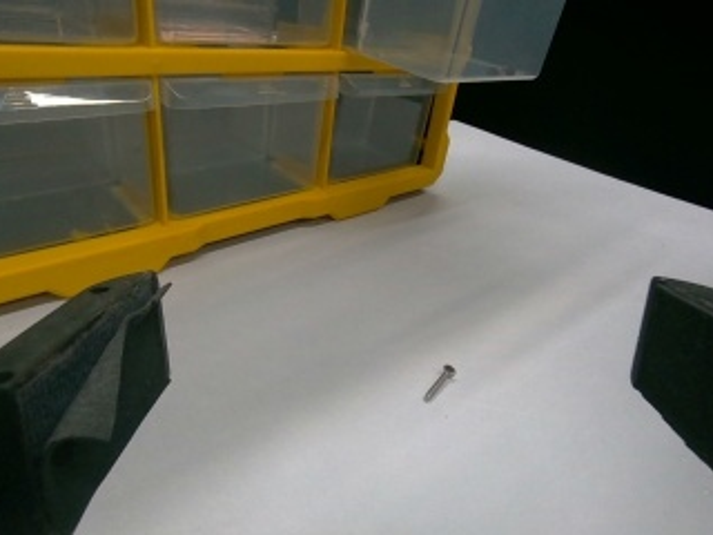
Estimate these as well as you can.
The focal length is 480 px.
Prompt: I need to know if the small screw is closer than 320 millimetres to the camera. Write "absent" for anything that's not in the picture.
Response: yes

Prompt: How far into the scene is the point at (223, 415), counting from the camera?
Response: The camera sees the point at (223, 415) at a depth of 199 millimetres.

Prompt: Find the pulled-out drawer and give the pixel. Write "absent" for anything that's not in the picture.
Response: (457, 36)

